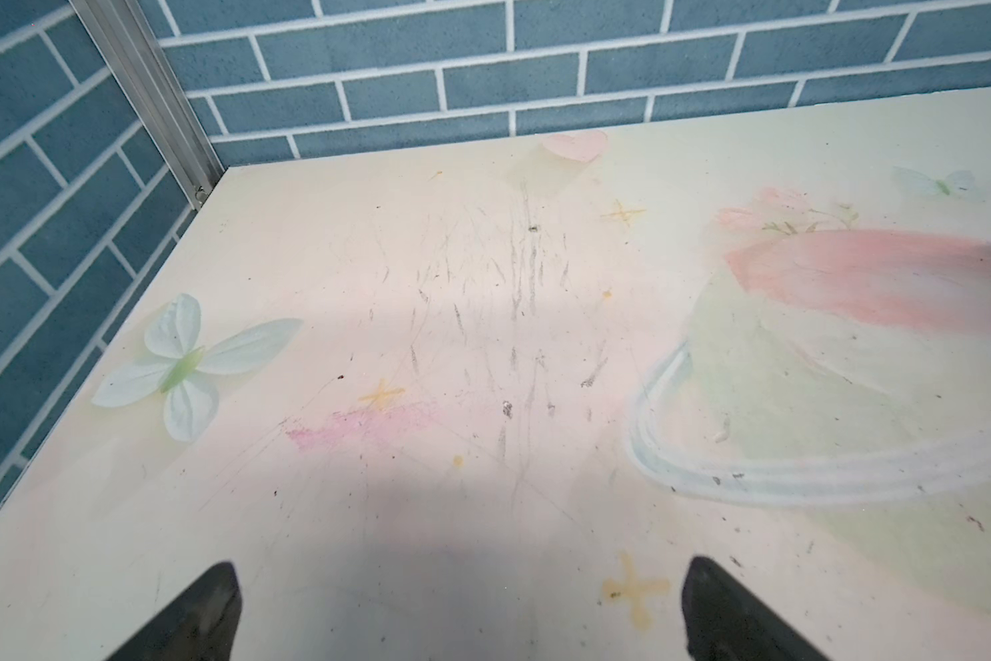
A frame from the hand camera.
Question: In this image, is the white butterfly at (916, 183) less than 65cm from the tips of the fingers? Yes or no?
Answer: yes

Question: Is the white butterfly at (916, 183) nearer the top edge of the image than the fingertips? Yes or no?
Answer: yes

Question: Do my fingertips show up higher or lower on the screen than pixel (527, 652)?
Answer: higher

